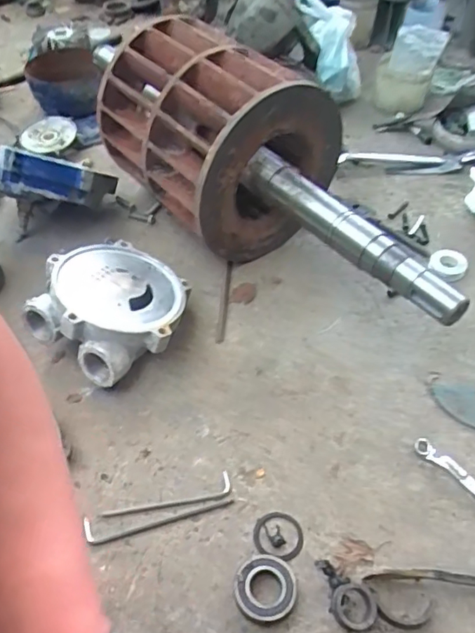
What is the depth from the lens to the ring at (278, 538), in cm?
65.8
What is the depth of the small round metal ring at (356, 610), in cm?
59.6
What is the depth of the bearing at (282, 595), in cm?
61.2
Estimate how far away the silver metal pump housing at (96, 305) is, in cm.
84.5
